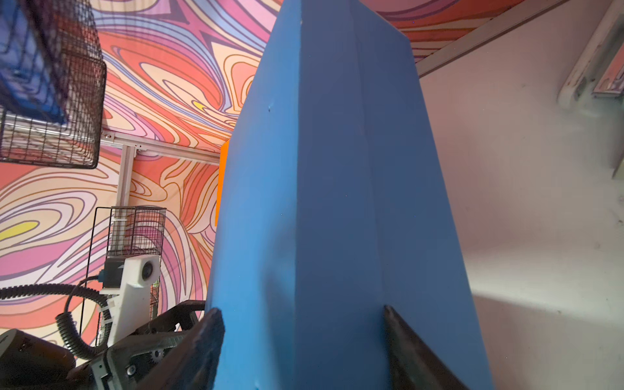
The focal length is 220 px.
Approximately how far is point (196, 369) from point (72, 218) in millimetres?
794

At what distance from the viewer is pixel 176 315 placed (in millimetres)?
304

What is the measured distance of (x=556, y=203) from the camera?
200 millimetres

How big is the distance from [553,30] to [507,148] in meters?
0.109

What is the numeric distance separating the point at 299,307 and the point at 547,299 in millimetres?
259

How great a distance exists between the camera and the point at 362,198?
106 mm

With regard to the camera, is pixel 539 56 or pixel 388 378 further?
pixel 539 56

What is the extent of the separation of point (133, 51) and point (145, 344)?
1.315 ft

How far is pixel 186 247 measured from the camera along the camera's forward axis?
75.3 cm

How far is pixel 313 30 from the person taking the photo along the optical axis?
0.125 m

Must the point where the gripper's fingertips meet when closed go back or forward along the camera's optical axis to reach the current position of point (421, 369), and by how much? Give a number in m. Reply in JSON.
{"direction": "back", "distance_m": 0.032}

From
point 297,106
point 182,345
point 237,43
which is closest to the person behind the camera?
point 182,345

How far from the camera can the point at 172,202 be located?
740mm

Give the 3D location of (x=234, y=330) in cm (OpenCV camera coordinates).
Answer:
(-3.8, 7.1, 12.2)

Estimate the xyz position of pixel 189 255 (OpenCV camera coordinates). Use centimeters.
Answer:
(-39.1, 19.8, 75.8)

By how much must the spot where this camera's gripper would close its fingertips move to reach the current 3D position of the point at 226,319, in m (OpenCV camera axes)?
(-0.050, 0.025, 0.046)

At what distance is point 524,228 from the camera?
0.215m

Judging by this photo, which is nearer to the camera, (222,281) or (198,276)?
(222,281)

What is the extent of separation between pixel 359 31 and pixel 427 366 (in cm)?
17.1

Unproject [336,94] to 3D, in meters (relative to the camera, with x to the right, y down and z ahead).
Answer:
(0.018, -0.050, 0.118)

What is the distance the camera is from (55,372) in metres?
0.231

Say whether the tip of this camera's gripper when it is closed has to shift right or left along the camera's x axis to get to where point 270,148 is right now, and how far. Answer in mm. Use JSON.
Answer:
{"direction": "left", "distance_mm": 20}

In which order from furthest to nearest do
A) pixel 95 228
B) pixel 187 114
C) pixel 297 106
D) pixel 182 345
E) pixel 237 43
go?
pixel 95 228
pixel 187 114
pixel 237 43
pixel 297 106
pixel 182 345

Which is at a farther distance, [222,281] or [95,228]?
[95,228]

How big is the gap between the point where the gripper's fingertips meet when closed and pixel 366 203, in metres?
0.056

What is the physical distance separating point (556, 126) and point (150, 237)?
0.873 m

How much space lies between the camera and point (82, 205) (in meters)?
0.611
